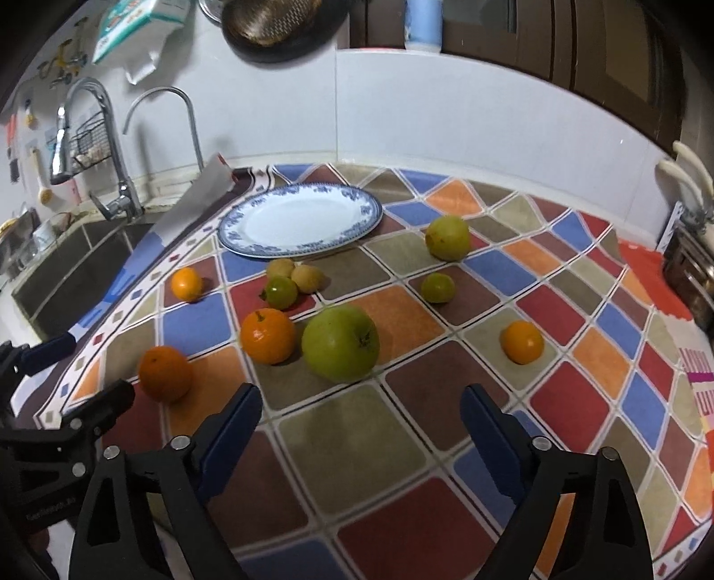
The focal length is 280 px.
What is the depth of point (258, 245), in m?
0.292
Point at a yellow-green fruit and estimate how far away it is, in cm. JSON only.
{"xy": [447, 236], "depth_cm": 25.8}
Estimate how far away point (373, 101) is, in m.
0.344
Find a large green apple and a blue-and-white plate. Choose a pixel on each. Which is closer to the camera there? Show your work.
Large green apple: at (340, 341), depth ≈ 15.6 cm
Blue-and-white plate: at (296, 220), depth ≈ 34.5 cm
Compare the depths: 15.6 < 34.5
Closer: large green apple
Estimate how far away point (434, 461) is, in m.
0.141
